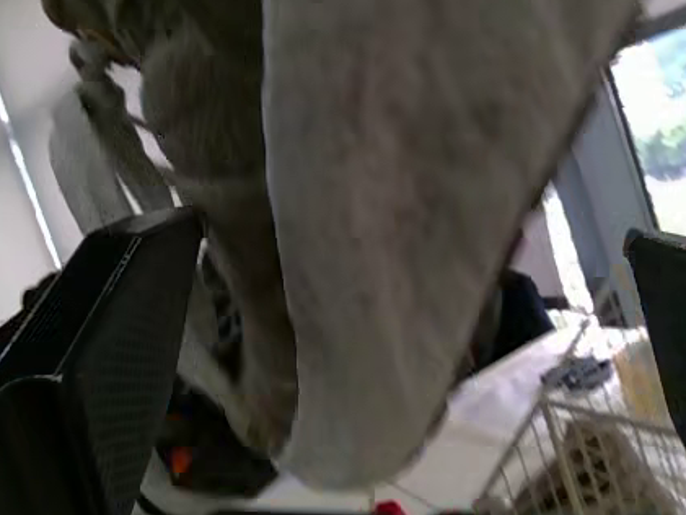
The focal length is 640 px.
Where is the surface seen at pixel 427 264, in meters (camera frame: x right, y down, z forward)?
(0.013, 0.001, 0.094)

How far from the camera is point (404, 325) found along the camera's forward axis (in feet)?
0.325

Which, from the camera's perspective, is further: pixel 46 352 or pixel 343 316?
pixel 343 316

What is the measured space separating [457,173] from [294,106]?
0.024 meters

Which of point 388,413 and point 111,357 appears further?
point 388,413

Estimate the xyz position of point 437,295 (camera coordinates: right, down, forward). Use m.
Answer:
(0.015, 0.006, 0.097)

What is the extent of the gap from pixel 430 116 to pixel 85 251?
4.8cm

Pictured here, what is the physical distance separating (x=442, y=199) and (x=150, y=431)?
50 mm

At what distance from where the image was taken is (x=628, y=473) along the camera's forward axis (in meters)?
0.397

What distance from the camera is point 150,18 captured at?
0.108 metres

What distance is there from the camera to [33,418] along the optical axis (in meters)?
0.065

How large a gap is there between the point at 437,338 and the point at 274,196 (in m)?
0.035

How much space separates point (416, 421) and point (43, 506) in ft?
0.207

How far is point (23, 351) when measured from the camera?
0.218 feet

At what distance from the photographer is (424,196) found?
0.089 meters

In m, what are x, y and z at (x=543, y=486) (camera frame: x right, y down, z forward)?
(0.136, 0.155, 0.431)

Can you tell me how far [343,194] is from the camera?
0.087 metres

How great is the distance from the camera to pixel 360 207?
3.46 inches

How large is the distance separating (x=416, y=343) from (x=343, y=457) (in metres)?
0.031

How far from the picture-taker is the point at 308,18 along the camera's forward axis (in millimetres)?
78

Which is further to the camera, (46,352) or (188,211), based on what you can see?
(188,211)
